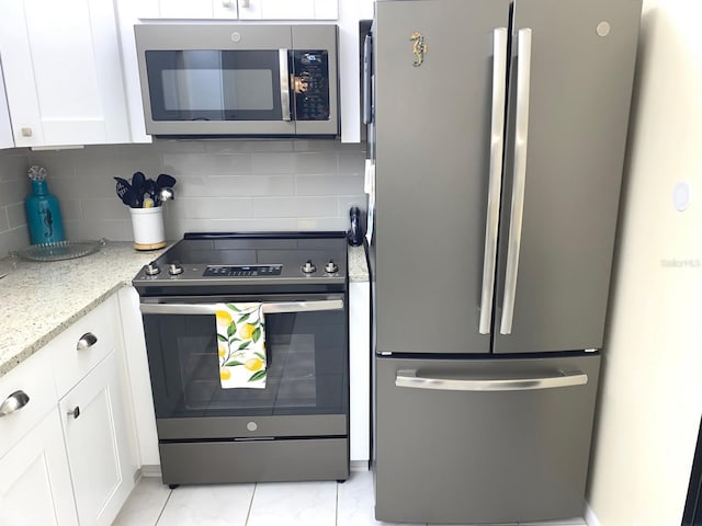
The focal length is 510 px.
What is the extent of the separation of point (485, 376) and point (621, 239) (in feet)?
1.99

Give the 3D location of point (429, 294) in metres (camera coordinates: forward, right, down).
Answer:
(1.57, 0.24, 0.10)

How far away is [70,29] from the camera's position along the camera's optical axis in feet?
5.79

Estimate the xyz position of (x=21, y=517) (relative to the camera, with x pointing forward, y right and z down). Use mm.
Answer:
(1251, -810, 626)

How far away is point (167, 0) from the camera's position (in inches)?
70.5

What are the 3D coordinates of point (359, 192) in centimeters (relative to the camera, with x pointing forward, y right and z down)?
(230, 4, -32)

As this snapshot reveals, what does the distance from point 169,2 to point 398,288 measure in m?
1.29

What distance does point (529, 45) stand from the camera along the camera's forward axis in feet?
4.36

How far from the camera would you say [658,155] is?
1396 millimetres

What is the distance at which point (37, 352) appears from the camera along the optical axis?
1.33 meters

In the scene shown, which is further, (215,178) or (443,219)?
(215,178)

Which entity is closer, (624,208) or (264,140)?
(624,208)

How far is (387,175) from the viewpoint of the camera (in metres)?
1.49

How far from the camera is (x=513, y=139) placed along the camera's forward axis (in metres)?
1.42

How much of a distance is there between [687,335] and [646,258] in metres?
0.26

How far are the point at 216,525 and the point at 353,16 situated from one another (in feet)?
6.26

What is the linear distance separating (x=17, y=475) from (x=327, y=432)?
104 cm

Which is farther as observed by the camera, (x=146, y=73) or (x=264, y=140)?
(x=264, y=140)

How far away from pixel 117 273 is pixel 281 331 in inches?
25.3

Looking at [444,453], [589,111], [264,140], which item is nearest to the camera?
[589,111]

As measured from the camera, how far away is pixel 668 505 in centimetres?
139

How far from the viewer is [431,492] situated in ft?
5.80

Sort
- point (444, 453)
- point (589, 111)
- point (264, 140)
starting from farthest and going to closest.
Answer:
point (264, 140) > point (444, 453) > point (589, 111)
